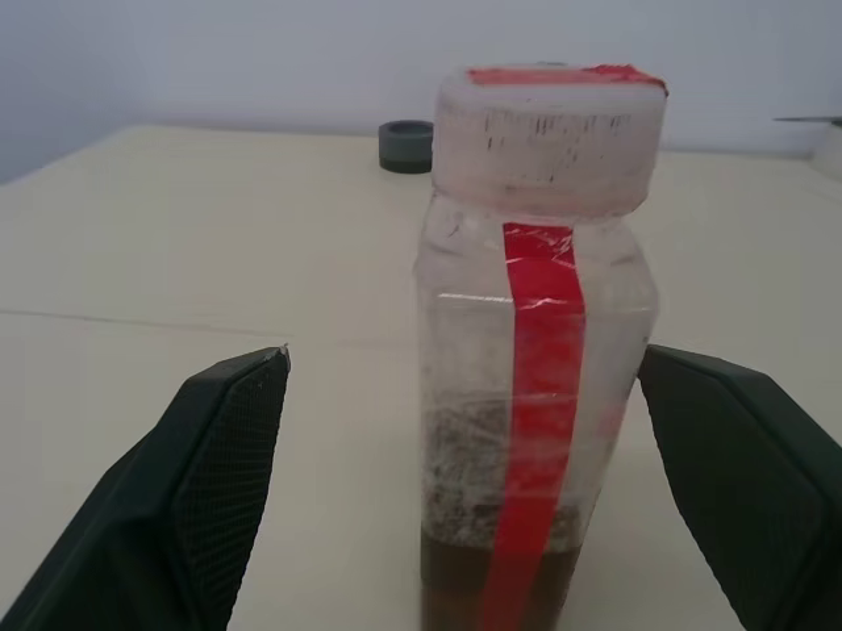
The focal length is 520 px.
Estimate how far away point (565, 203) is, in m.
0.080
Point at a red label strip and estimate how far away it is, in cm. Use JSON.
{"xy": [540, 250], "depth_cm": 8.2}
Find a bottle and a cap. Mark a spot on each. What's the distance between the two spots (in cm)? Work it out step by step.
Bottle: pixel (540, 296), depth ≈ 7.9 cm
Cap: pixel (404, 138), depth ≈ 49.4 cm
Gap across the image ≈ 17.2 cm
Depth gap = 49.4 − 7.9 = 41.5 cm
Distance = √(gap across the image² + depth gap²) = √(17.2² + 41.5²) = 44.9 cm
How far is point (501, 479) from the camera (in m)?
0.099
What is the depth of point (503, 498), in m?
0.102
